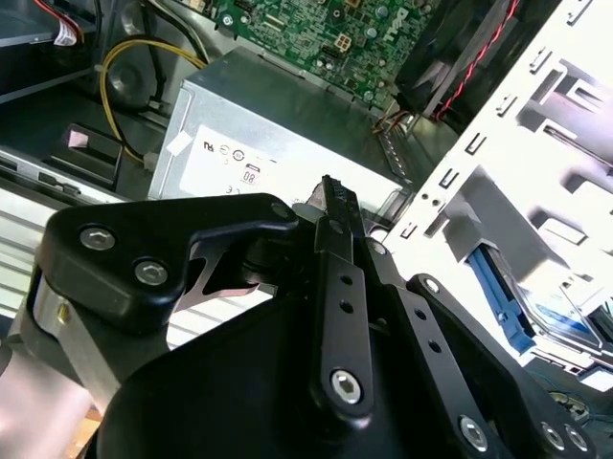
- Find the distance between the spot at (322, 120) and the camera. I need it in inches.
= 10
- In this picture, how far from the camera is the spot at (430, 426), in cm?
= 7
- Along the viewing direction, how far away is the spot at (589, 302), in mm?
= 464
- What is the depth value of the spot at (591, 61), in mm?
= 316
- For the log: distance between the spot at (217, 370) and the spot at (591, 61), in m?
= 0.39
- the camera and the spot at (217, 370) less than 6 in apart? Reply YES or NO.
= YES
